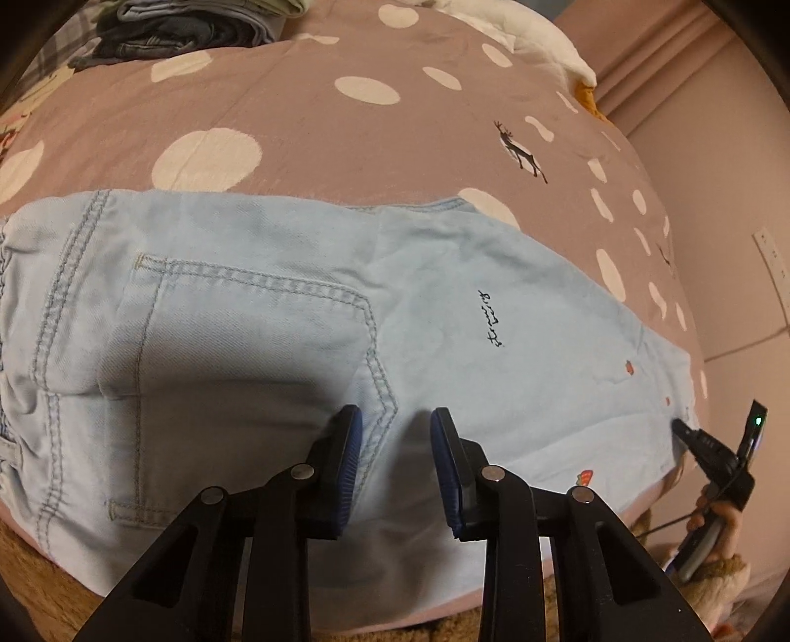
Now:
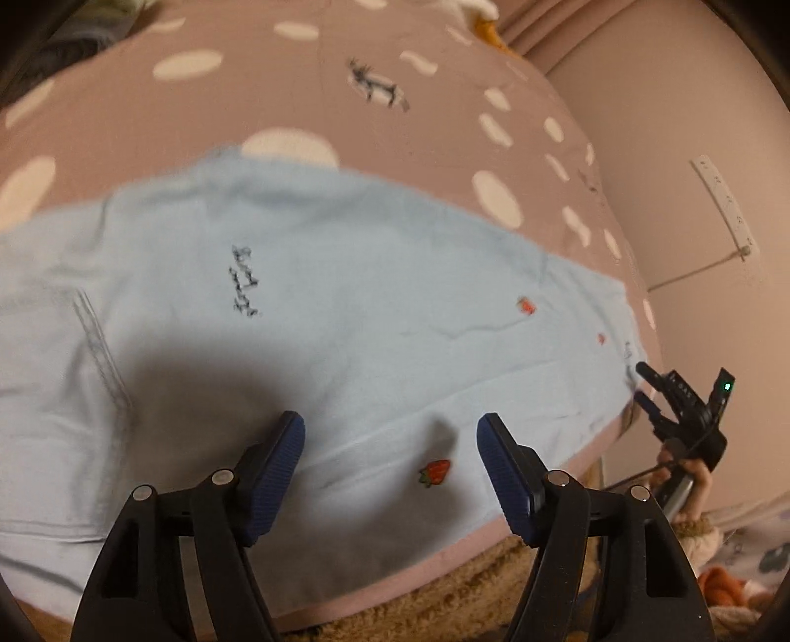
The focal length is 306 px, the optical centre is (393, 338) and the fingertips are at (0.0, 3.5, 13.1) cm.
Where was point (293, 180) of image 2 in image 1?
[517, 246]
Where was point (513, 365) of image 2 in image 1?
[624, 410]
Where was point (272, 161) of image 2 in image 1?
[505, 227]
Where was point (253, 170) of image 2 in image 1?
[495, 231]
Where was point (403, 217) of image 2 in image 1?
[573, 289]
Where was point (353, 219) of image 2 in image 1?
[544, 284]
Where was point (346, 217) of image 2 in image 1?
[540, 281]
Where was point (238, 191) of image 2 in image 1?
[483, 245]
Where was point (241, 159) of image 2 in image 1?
[482, 218]
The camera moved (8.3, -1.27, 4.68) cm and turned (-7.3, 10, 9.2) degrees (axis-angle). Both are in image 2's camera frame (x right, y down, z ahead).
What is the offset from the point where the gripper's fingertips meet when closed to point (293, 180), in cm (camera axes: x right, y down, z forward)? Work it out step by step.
Match in image 1: (517, 246)
Lens distortion: too large to triangulate
Depth by eye ≈ 12.7 cm
Right of the camera ≈ -4.8 cm
Down from the camera ≈ -7.6 cm
Offset = (right, down, depth) - fingertips = (-4.8, -7.6, 12.7) - (0.0, 3.5, 13.1) = (-4.8, -11.1, -0.4) cm
Between the fingers? no
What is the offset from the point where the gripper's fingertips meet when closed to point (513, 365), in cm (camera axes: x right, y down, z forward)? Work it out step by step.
Match in image 1: (624, 410)
Lens distortion: too large to triangulate
Depth by eye ≈ 18.6 cm
Right of the camera ≈ 7.8 cm
Down from the camera ≈ 1.7 cm
Offset = (right, down, depth) - fingertips = (7.8, 1.7, 18.6) - (0.0, 3.5, 13.1) = (7.8, -1.8, 5.5) cm
Between the fingers? no
